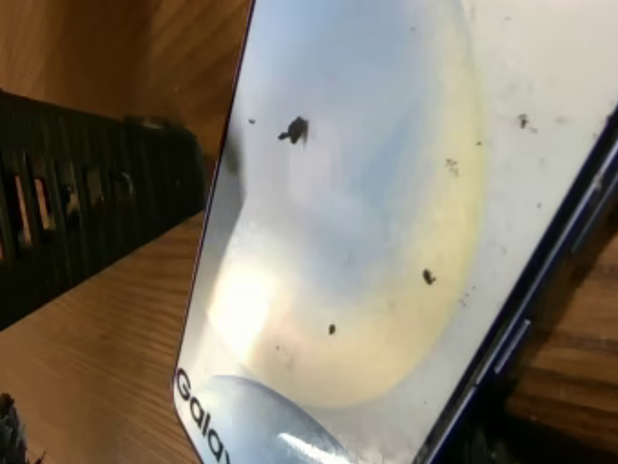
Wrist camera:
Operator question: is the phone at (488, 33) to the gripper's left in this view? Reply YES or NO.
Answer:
NO
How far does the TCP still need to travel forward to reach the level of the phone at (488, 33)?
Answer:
~1.2 centimeters
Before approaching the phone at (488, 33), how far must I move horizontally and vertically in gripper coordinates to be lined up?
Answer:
3.2 centimeters right, 6.1 centimeters up
